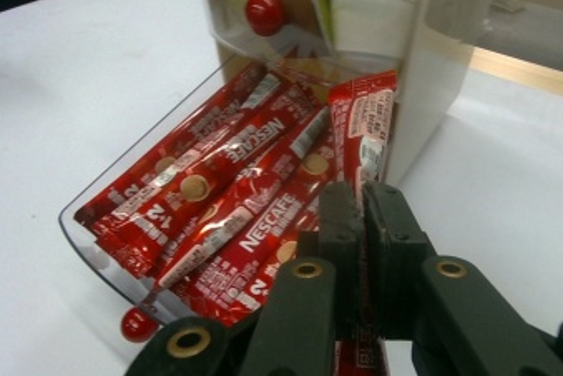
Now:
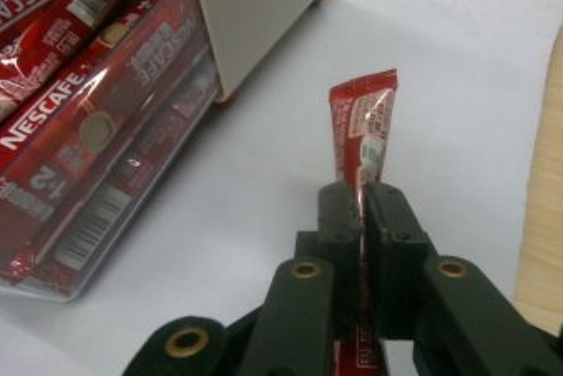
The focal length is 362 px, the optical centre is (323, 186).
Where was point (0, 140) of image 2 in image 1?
[240, 243]
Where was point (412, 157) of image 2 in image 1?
[526, 278]
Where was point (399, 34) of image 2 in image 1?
[506, 156]
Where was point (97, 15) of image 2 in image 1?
[306, 150]
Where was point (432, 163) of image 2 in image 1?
[543, 286]
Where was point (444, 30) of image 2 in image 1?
[545, 156]
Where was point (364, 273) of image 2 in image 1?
on the gripper
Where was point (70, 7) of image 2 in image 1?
[292, 146]
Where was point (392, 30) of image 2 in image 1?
[500, 152]
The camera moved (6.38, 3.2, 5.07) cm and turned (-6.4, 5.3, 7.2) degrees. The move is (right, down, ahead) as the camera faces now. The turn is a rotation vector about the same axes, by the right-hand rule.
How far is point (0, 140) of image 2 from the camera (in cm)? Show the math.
In image 1: (240, 243)
Lens distortion: small
Without the rotation = (240, 243) rotated by (6.4, -5.3, -7.2) degrees = (211, 215)
Disparity in x = 211 - 0 = 211 px
Pixels from centre = 211 - 323 = -112 px
Depth = (focal length * move right - pixels from centre * move ahead) / disparity = (362 * 6.38 - (-112) * 5.07) / 211 = (2309.56 - (-567.84)) / 211 = 2877.4 / 211 = 13.6 cm
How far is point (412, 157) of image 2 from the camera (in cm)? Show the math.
In image 1: (526, 278)
Lens distortion: small
Without the rotation = (526, 278) rotated by (6.4, -5.3, -7.2) degrees = (488, 211)
Disparity in x = 488 - 412 = 76 px
Pixels from centre = 488 - 323 = 165 px
Depth = (focal length * move right - pixels from centre * move ahead) / disparity = (362 * 6.38 - 165 * 5.07) / 76 = (2309.56 - 836.55) / 76 = 1473.01 / 76 = 19.4 cm
